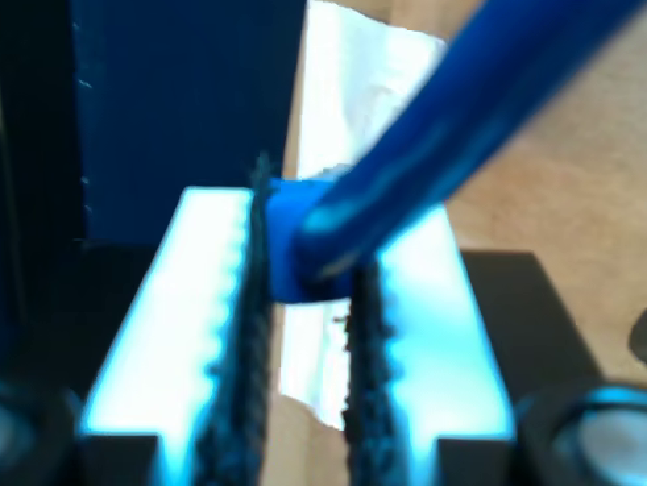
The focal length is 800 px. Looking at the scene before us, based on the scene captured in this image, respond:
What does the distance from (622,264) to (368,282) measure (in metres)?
0.179

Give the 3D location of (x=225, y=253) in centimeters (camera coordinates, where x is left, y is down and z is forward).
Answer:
(1.1, 0.1, 9.3)

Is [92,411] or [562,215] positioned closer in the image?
[92,411]

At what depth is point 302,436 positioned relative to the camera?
13.25 inches

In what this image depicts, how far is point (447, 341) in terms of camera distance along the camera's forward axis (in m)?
0.078

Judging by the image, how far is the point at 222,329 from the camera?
0.080 meters

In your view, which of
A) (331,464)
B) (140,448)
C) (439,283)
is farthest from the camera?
(331,464)

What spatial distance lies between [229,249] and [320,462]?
25.8 cm

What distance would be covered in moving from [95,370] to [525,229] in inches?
7.85

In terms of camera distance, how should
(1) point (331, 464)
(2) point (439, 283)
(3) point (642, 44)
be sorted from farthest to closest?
(1) point (331, 464), (3) point (642, 44), (2) point (439, 283)

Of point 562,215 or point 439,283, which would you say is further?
point 562,215

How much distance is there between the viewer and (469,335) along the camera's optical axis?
0.079 meters

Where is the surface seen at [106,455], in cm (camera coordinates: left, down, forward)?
(1.7, 1.7, 6.5)

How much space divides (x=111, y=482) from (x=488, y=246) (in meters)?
0.213

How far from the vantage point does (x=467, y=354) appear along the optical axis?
76 mm

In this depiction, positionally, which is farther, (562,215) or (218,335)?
(562,215)

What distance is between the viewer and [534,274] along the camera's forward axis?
0.092 m

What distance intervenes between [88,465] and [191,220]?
0.135 ft

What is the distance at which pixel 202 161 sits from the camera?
34.9 cm

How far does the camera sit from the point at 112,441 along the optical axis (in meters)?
0.066

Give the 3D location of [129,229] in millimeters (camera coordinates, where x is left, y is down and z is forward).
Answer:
(92, -6, 383)

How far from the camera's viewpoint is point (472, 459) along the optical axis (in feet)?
0.210

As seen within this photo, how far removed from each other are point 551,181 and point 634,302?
0.046 meters
